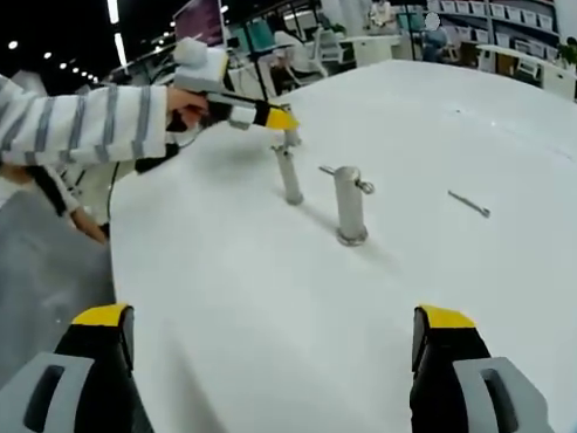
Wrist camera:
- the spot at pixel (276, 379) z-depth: 13.2 centimetres.
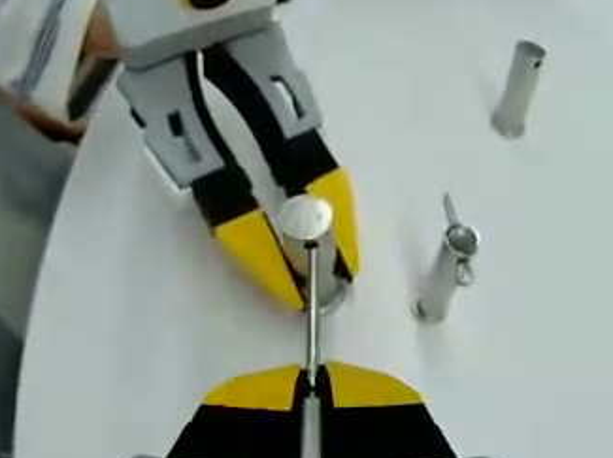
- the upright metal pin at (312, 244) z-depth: 13.8 centimetres.
